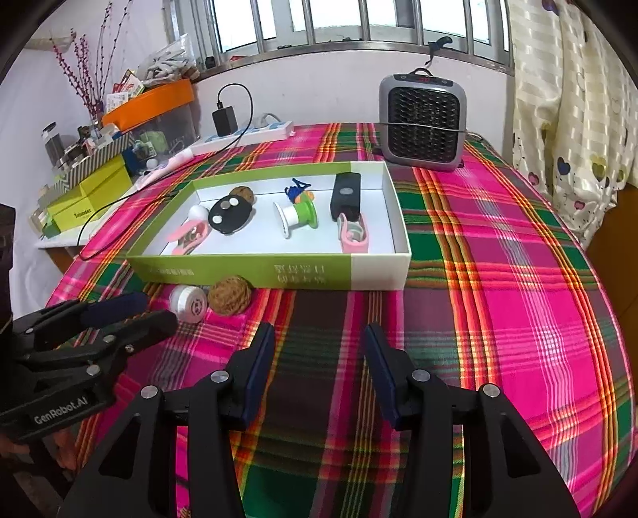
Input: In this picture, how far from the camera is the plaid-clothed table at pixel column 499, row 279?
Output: ~6.3 inches
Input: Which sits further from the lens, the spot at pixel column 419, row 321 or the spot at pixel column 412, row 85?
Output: the spot at pixel column 412, row 85
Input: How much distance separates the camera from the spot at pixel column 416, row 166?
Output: ~11.7 inches
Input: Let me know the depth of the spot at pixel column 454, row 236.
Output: ~7.9 inches
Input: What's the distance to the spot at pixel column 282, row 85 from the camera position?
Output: ~20.4 inches
